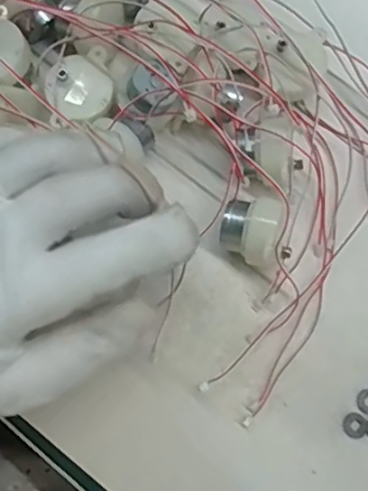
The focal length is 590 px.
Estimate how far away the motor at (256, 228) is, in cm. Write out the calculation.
Edges: (259, 197), (259, 268)
True size ~ 3.2 cm
Apparent size = 268 - 197 = 71 px
Depth = focal length * true size / apparent size = 590 * 3.2 / 71 = 26.6 cm
